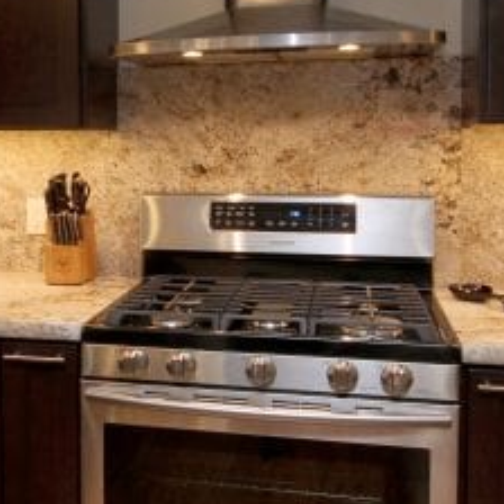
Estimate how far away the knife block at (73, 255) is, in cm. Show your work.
Edge pixels: (80, 215), (80, 286)
True span: about 20.5 cm
Span in pixels = 286 - 215 = 71 px
Focal length: about 980 px
Depth = focal length * true span / span in pixels = 980 * 20.5 / 71 = 283.0 cm
